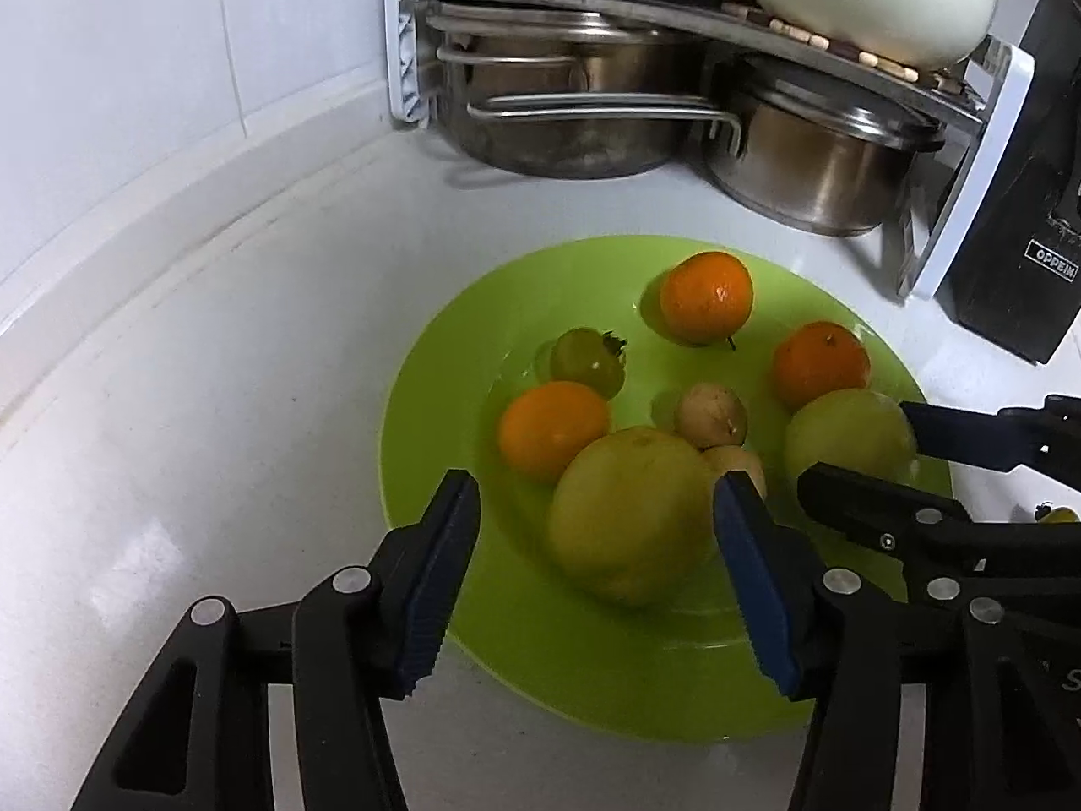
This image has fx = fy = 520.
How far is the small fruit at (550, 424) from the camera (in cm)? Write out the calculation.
True size ≈ 3.6 cm
Endpoints: (508, 464), (591, 388)
Apparent size = √((591 - 508)² + (464 - 388)²) = 113 px
Depth = focal length · true size / apparent size = 520 · 3.6 / 113 = 16.6 cm
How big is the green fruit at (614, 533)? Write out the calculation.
True size ≈ 4.8 cm
Endpoints: (570, 578), (697, 451)
Apparent size = √((697 - 570)² + (578 - 451)²) = 180 px
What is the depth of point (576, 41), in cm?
25.3
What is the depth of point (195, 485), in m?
0.157
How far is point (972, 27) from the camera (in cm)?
17.2
